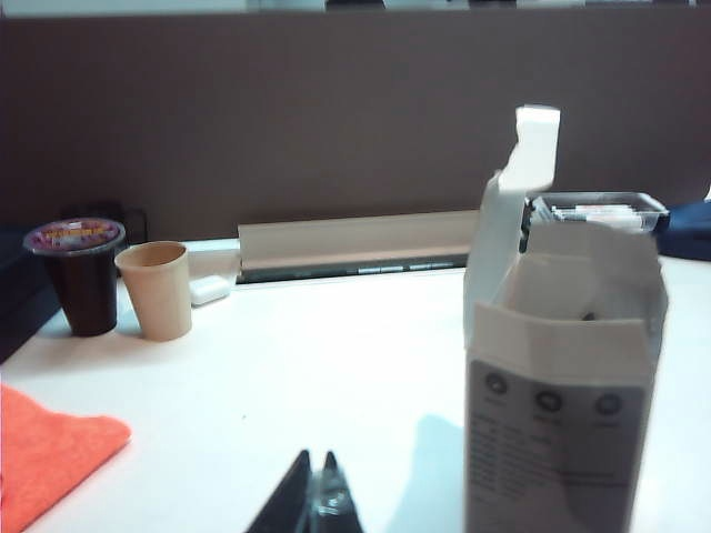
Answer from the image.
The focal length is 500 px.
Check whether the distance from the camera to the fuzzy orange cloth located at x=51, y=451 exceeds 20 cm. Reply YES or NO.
YES
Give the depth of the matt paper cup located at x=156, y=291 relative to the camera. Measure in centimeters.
Approximately 53.6 cm.
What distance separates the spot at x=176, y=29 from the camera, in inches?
Maybe 26.6 in.
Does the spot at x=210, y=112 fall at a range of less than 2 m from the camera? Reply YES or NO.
YES
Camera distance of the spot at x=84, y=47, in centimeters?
Somewhere near 67.3 cm.
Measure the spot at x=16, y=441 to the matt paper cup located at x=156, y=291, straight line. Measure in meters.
It comes to 0.182 m.
